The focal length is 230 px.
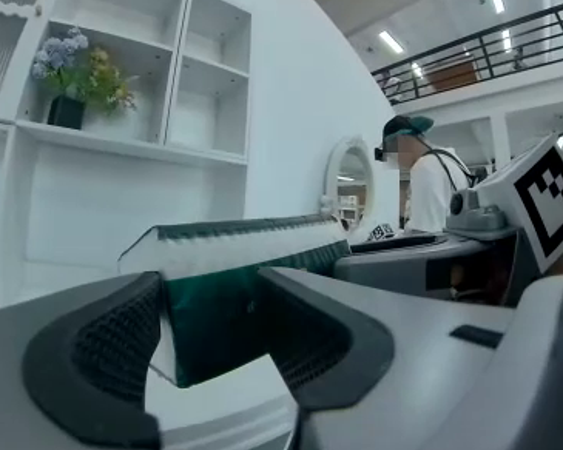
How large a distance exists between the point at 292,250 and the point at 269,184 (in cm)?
100.3

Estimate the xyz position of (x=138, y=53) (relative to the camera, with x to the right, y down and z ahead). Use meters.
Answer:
(-0.414, -0.518, 0.483)

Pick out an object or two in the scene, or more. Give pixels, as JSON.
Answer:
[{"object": "white shirt", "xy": [420, 187]}]

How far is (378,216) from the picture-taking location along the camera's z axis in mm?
1848

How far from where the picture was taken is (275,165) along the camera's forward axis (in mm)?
1127

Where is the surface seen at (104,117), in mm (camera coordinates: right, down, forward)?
(-596, -348, 577)

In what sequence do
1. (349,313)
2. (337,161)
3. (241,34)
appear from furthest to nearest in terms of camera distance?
(337,161) > (241,34) > (349,313)

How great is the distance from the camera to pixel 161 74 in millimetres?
595

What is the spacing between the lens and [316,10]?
1332 mm

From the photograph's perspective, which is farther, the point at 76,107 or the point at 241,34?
the point at 241,34

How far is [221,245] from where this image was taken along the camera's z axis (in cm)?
10.4

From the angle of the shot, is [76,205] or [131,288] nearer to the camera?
[131,288]

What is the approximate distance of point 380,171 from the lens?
182.3 centimetres

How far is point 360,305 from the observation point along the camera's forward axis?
0.077 metres

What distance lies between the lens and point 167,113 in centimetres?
53.9

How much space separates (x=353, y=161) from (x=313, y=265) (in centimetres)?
158.4

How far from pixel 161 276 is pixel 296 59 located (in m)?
1.477

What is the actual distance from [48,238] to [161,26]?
0.947 meters
